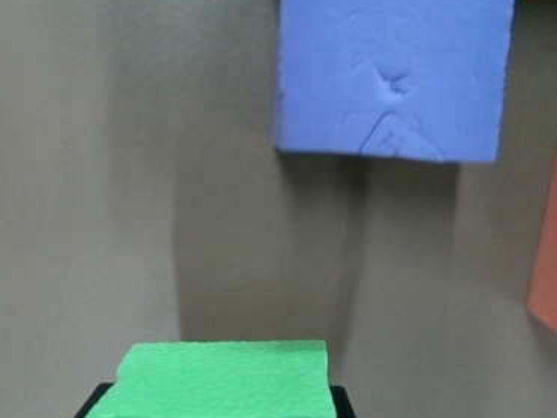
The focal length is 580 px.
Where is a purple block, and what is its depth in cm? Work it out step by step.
Location: (396, 2)
Endpoints: (280, 28), (508, 44)
Apparent span = sqrt((508 - 280)^2 + (44 - 28)^2) = 229 px
True span: about 5.9 cm
Depth = focal length * true span / apparent span = 580 * 5.9 / 229 = 14.9 cm
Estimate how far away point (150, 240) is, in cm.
21.8
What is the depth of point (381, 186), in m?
0.214
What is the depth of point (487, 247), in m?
0.217
